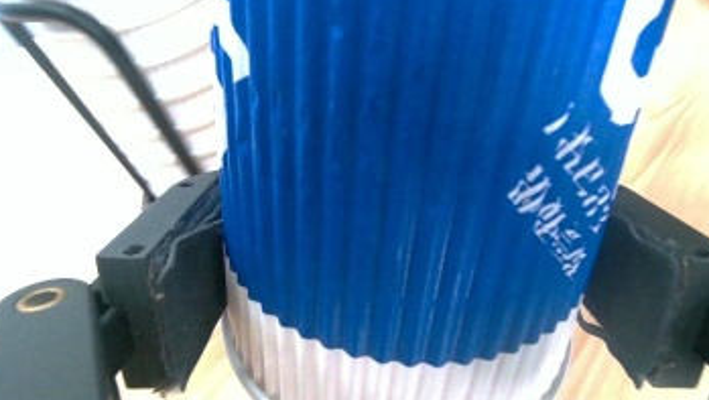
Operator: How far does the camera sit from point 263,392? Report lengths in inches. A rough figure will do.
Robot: 3 in
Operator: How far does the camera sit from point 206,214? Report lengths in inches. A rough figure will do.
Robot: 3 in
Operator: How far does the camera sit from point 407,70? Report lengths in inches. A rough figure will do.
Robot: 2 in
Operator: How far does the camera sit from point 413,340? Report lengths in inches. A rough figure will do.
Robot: 3 in
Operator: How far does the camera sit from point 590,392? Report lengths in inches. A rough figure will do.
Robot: 6 in
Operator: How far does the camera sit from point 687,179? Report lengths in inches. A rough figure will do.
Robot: 8 in
